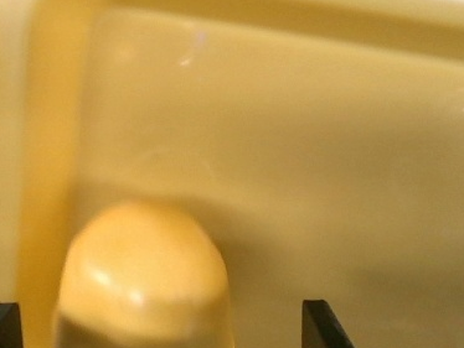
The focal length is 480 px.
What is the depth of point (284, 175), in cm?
17.8
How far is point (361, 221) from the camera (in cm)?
18.1
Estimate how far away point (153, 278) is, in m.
0.139
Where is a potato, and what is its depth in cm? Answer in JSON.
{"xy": [144, 313], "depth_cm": 14.0}
